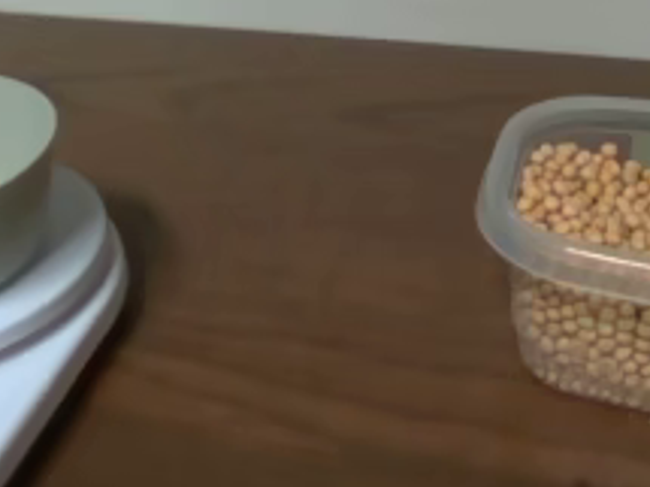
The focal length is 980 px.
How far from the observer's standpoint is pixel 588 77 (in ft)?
1.90

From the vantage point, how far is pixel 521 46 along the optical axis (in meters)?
0.62

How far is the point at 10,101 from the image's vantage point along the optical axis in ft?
1.25

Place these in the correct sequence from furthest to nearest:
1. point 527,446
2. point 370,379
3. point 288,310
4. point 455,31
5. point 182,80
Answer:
1. point 455,31
2. point 182,80
3. point 288,310
4. point 370,379
5. point 527,446

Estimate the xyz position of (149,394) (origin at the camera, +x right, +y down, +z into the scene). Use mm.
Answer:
(-63, 54, 360)

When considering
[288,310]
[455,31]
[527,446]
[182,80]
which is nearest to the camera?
[527,446]

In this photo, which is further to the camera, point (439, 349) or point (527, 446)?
point (439, 349)

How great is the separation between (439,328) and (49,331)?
0.484 feet

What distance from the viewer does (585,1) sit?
0.59 meters

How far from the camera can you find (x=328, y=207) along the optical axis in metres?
0.46

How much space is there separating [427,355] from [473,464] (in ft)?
0.18

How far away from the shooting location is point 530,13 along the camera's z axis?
0.60 metres

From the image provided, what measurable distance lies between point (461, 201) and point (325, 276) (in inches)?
3.45

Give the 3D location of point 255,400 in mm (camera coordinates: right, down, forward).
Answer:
(-25, 56, 355)

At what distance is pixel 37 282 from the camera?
1.161ft

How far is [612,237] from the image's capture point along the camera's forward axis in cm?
34.1

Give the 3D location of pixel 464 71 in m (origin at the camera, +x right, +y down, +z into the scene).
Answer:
(0.084, -0.105, 0.589)

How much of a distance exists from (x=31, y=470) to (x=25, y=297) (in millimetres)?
59

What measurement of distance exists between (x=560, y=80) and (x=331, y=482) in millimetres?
336

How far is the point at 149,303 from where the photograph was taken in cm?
40.4

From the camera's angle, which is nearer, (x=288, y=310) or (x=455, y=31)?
(x=288, y=310)

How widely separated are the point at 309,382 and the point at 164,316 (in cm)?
7.1
